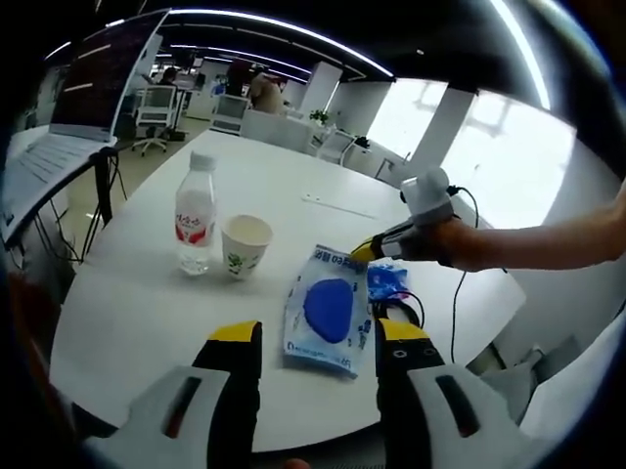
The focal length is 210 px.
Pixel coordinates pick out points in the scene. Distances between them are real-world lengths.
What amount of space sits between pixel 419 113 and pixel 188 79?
4.12 metres

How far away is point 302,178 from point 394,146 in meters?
3.52

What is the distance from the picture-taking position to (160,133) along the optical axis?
2.25 meters

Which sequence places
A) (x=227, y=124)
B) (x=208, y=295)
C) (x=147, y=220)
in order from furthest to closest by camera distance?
(x=227, y=124)
(x=147, y=220)
(x=208, y=295)

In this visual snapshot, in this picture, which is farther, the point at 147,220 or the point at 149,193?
the point at 149,193

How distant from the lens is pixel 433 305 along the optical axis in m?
0.44

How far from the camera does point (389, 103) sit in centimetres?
377.3

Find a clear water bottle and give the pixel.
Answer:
(195, 216)

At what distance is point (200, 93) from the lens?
3745 mm

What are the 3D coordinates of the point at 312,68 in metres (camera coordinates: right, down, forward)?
(-0.208, -5.139, 4.946)

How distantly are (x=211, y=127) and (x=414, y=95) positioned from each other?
3734 mm

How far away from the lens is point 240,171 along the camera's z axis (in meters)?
0.61

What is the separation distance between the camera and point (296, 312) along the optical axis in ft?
0.92

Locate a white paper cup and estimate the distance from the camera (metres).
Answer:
(245, 245), 0.248 metres

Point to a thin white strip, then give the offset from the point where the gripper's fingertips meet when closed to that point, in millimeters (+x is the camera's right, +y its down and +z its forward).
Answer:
(337, 205), offset (65, -143, 559)

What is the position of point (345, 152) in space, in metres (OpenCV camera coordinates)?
(0.391, -1.186, 2.868)

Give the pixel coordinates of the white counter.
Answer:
[147,313]

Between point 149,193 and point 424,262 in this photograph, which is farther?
point 424,262

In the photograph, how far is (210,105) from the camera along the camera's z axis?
395.3 centimetres

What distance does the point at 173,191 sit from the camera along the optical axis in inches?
15.39

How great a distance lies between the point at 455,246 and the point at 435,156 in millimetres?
3154
